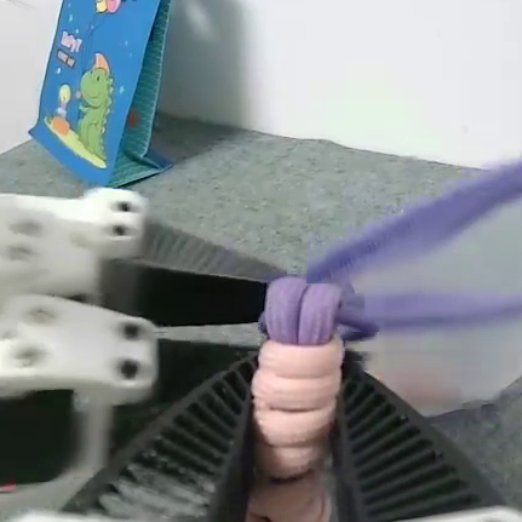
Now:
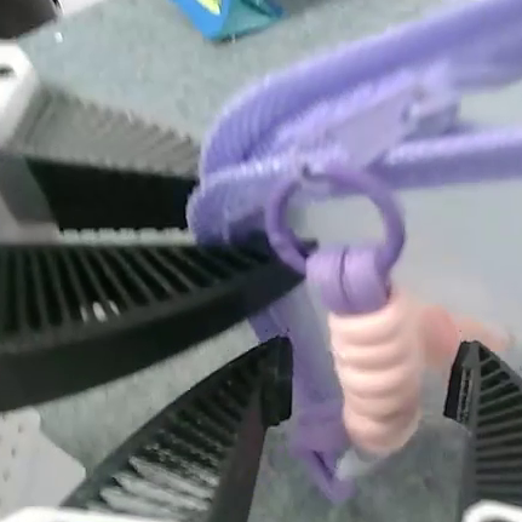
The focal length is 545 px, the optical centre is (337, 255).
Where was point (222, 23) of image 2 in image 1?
[109, 177]
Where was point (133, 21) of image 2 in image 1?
[20, 181]
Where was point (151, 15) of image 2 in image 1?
[39, 174]
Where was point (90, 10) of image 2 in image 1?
out of view
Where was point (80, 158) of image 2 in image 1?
moved
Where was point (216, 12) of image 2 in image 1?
[102, 168]
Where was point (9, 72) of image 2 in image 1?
moved
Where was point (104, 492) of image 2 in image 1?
on the gripper
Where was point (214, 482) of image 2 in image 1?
on the gripper
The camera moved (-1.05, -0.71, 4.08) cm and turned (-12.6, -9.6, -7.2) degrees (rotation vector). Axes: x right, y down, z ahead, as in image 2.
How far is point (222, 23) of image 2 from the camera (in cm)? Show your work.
Match in image 1: (109, 177)
Lens distortion: small
With the camera's turn undone = (109, 177) rotated by (12.6, 9.6, 7.2) degrees = (219, 33)
Shift in y = 33 - 23 = 10 px
Pixels from centre = 33 - 255 = -222 px
Depth = (focal length * move down - pixels from centre * move ahead) / shift = (545 * (-0.71) - (-222) * 4.08) / 10 = (-386.95 - (-905.76)) / 10 = 518.81 / 10 = 51.9 cm
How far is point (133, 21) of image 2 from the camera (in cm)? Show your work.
Match in image 1: (20, 181)
Lens distortion: small
With the camera's turn undone = (20, 181) rotated by (12.6, 9.6, 7.2) degrees = (136, 30)
Shift in y = 30 - 21 = 9 px, too small to triangulate
Estimated depth: about 59.4 cm
